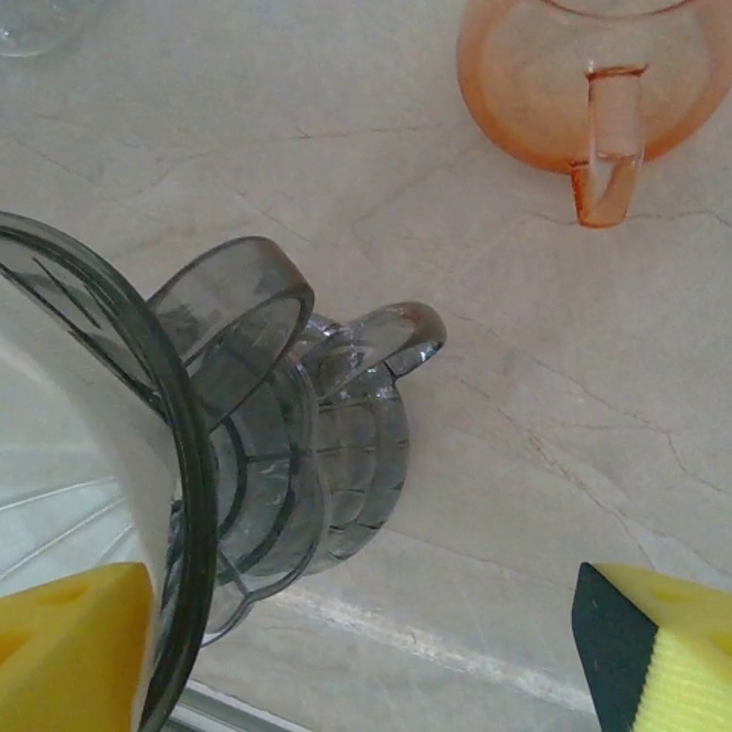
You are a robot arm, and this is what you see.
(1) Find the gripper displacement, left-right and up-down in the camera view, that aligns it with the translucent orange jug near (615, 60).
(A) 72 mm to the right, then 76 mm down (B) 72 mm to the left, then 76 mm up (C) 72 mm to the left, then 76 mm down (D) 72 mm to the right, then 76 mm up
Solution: (D)
